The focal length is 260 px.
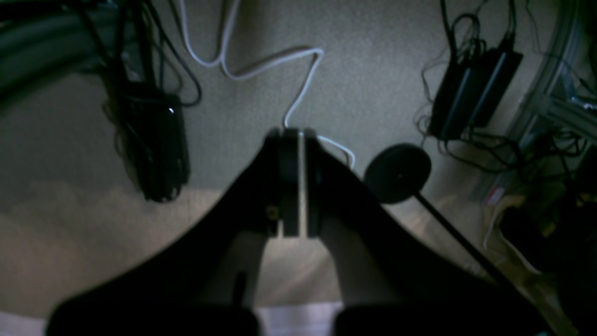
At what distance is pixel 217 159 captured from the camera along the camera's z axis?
1.093 ft

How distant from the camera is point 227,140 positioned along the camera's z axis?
0.32 m

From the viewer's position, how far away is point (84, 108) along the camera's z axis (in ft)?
0.89
